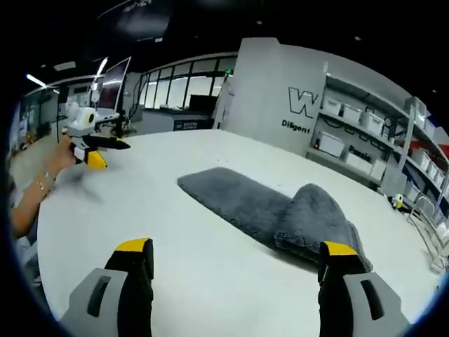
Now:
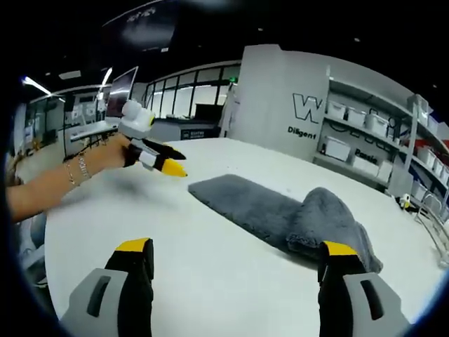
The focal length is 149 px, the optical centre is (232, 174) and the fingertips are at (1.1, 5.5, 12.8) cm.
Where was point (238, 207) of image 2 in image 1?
[227, 202]
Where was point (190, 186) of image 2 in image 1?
[179, 179]
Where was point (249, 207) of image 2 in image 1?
[239, 202]
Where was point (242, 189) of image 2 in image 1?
[232, 183]
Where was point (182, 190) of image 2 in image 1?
[171, 183]
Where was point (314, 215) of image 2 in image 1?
[304, 213]
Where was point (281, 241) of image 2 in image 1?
[269, 239]
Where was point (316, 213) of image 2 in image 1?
[305, 210]
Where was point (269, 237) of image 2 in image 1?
[257, 234]
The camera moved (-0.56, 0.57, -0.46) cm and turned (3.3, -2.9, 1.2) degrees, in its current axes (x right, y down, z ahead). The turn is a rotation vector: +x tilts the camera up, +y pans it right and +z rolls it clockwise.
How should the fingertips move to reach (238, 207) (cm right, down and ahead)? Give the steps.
Match in image 1: (227, 202)
Lens distortion: small
Corrected for the turn = (227, 202) rotated by (-3.3, 2.9, -1.2) degrees = (235, 211)
Shift in y = 211 - 207 = 4 px, too small to triangulate
Depth: about 29.8 cm
Right of the camera = (x - centre x) * depth / focal length = (238 - 232) * 29.8 / 149 = 1.2 cm
Down from the camera = (y - centre y) * depth / focal length = (207 - 174) * 29.8 / 149 = 6.6 cm
From the fingertips = (right, down, depth) - fingertips = (1.2, 6.6, 29.8) - (1.1, 5.5, 12.8) = (0.1, 1.1, 17.0) cm
Would closing now pinch that exact spot? no
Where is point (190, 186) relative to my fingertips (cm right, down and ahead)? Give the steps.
Match in image 1: (179, 179)
Lens distortion: small
Corrected for the turn = (179, 179) rotated by (-3.3, 2.9, -1.2) degrees = (187, 188)
Shift in x = 187 - 190 = -3 px, too small to triangulate
Depth: about 35.3 cm
Right of the camera: about -10.2 cm
Down from the camera: about 2.8 cm
From the fingertips = (right, down, depth) - fingertips = (-10.2, 2.8, 35.3) - (1.1, 5.5, 12.8) = (-11.3, -2.7, 22.5) cm
Would closing now pinch that exact spot? no
